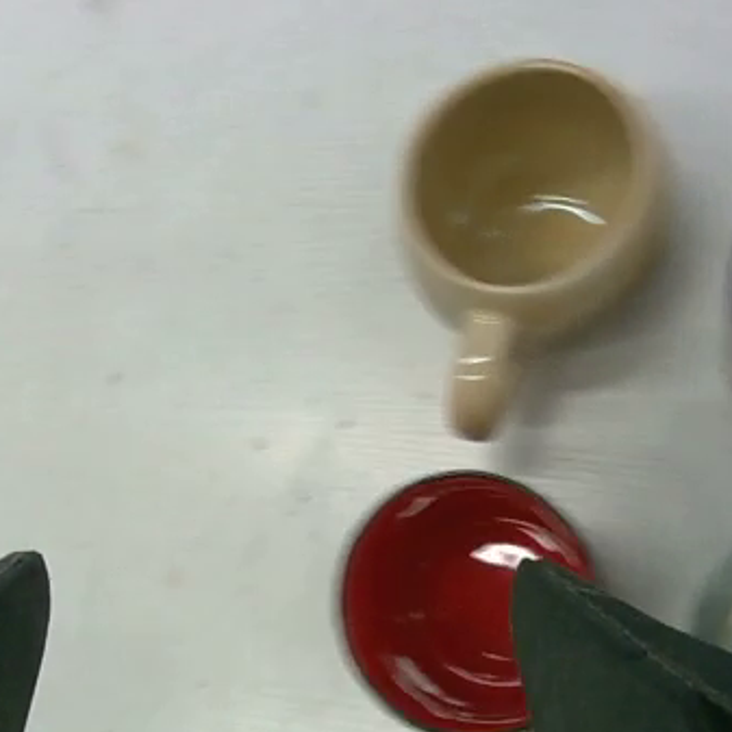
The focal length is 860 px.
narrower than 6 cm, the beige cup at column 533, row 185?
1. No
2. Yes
1
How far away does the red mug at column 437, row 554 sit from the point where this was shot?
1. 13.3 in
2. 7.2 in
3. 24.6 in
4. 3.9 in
1
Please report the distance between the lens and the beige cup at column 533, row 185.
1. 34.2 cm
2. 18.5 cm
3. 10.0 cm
1
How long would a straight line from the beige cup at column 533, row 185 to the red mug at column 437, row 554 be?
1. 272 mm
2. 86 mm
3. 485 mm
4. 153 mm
4
